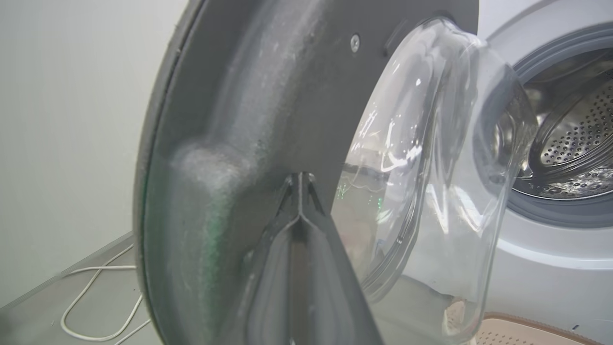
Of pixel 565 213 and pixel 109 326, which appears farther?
pixel 109 326

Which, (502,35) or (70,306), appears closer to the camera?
(502,35)

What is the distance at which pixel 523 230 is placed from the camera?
457 millimetres

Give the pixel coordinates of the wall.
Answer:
(62,120)

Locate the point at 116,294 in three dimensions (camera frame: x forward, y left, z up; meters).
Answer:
(0.658, 0.546, -0.374)

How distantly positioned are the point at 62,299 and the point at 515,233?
1177 mm

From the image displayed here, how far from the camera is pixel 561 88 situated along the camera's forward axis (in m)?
0.365

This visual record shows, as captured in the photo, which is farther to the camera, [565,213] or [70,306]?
[70,306]

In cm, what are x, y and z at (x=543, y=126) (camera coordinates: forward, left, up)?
(40.8, -43.4, 7.2)

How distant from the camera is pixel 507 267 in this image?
48.4 cm

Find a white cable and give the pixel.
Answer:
(95, 339)

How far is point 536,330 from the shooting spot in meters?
0.421

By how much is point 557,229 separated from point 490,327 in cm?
23.3

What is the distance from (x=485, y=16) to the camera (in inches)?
13.84

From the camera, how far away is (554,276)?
44.3cm

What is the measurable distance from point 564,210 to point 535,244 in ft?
0.283

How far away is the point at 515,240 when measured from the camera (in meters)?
0.470

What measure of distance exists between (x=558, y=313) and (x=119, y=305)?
107.3 centimetres

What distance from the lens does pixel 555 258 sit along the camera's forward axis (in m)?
0.440
